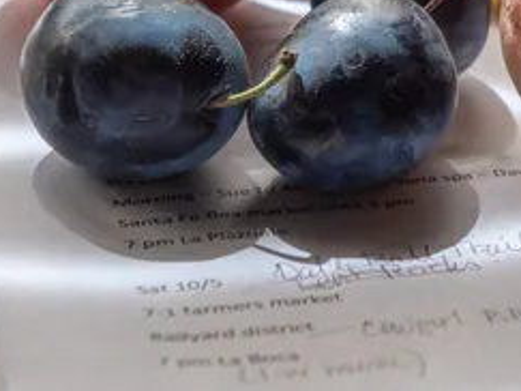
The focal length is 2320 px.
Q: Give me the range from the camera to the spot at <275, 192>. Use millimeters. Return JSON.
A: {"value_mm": 472}
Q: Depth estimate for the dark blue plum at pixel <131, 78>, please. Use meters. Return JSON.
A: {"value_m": 0.452}
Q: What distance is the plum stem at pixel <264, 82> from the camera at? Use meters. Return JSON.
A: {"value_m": 0.458}
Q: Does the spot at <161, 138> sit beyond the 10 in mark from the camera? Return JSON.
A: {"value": true}
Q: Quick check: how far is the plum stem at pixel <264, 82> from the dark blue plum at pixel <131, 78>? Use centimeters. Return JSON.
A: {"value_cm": 2.6}
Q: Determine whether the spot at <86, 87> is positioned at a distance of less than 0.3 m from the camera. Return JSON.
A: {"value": false}
